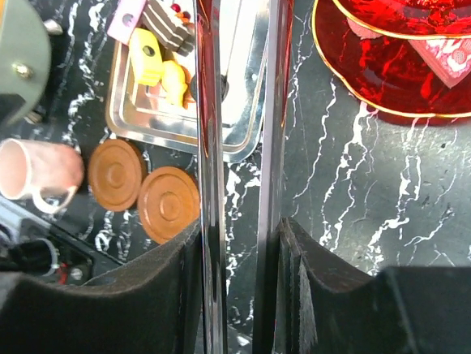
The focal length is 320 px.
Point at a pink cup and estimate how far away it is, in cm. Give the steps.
Position in the image: (38, 170)
Edges: (35, 207), (44, 142)
Apparent size = sqrt((44 - 35)^2 + (207 - 142)^2) = 66 px
Physical size: about 9.7 cm
Depth = focal length * physical size / apparent size = 320 * 9.7 / 66 = 47.0 cm
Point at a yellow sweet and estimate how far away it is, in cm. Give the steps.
Position in the image: (173, 76)
Edges: (168, 60), (179, 107)
Apparent size = sqrt((179 - 168)^2 + (107 - 60)^2) = 48 px
Physical size: about 6.2 cm
Depth = focal length * physical size / apparent size = 320 * 6.2 / 48 = 41.3 cm
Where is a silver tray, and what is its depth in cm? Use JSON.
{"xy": [139, 114], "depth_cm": 46.3}
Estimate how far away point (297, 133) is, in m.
0.37
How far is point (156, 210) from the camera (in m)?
0.45
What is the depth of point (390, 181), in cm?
32.7
